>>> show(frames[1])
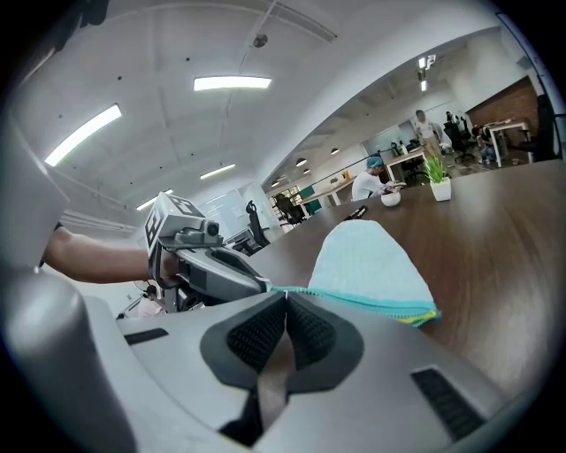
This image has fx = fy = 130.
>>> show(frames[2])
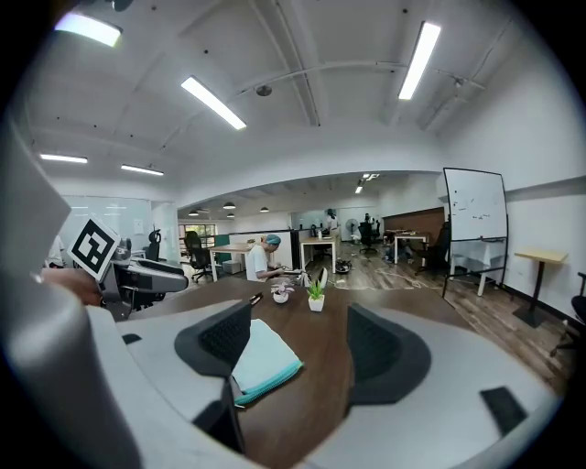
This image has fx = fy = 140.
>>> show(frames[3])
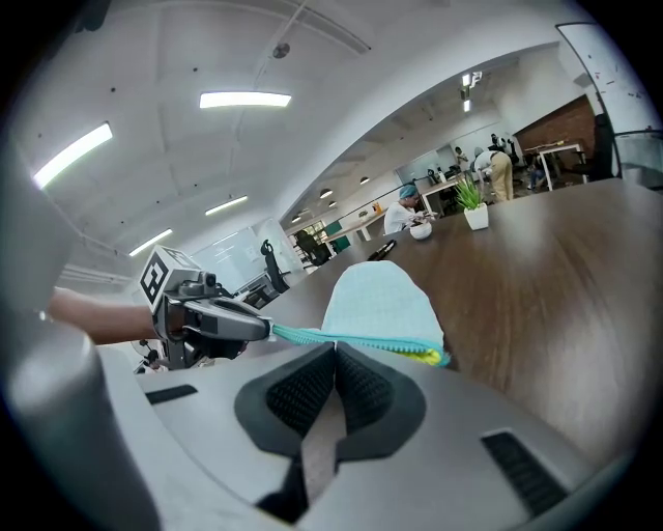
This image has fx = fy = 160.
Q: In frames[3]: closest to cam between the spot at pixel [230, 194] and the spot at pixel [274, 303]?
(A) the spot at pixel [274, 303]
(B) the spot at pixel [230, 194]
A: (A)
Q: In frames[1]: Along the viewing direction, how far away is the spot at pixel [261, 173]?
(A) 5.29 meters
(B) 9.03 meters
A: (A)
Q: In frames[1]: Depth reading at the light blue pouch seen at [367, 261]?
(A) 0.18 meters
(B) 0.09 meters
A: (A)
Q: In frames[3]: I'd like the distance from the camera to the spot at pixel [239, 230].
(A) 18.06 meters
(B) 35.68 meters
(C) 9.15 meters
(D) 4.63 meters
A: (D)
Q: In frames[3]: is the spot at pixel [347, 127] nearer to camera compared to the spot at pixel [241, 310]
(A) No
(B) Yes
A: (A)
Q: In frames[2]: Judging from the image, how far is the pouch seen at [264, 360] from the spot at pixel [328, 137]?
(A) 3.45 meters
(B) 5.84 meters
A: (A)
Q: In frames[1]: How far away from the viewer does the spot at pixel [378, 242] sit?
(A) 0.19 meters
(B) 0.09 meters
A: (A)
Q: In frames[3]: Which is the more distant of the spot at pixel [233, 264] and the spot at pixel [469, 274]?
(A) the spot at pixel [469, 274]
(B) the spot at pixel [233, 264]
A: (B)
